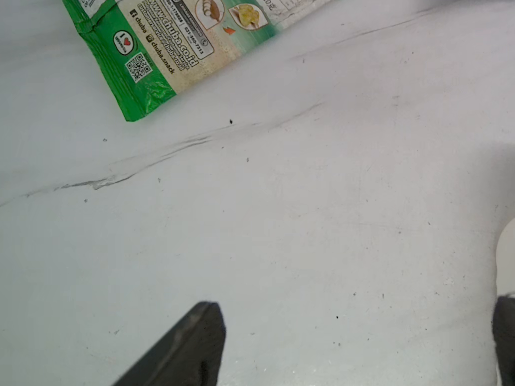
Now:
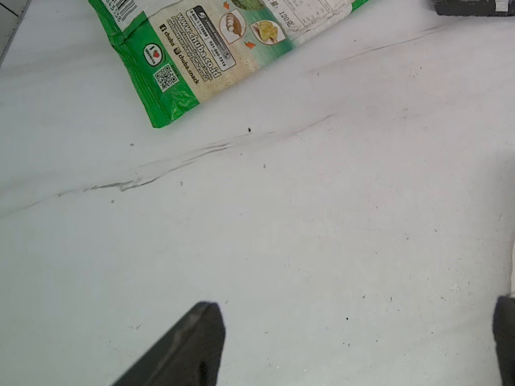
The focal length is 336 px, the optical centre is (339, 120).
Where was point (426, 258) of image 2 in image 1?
[418, 252]
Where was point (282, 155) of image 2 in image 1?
[266, 148]
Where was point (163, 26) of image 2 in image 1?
[133, 12]
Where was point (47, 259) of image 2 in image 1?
[17, 263]
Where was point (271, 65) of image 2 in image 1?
[253, 52]
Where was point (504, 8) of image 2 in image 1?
out of view
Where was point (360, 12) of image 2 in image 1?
out of view
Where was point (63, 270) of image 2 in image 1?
[34, 274]
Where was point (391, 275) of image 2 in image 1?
[383, 271]
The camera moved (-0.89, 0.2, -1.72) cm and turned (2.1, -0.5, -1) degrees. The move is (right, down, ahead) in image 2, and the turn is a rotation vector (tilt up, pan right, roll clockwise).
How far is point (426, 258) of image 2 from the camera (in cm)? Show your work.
Match in image 1: (418, 252)
Lens distortion: small, but non-square pixels can throw off triangulation
Depth ≈ 30.2 cm
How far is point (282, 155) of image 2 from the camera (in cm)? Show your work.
Match in image 1: (266, 148)
Lens distortion: small
With the camera's turn undone = (266, 148) rotated by (-2.1, 0.5, 1) degrees = (268, 159)
Shift in x = 268 − 282 = -14 px
Pixels from centre = 268 − 339 = -71 px
Depth = (focal length × move right − pixels from centre × move ahead) / shift = (336 × (-0.89) − (-71) × (-1.72)) / (-14) = (-299.04 − 122.12) / (-14) = -421.16 / (-14) = 30.1 cm
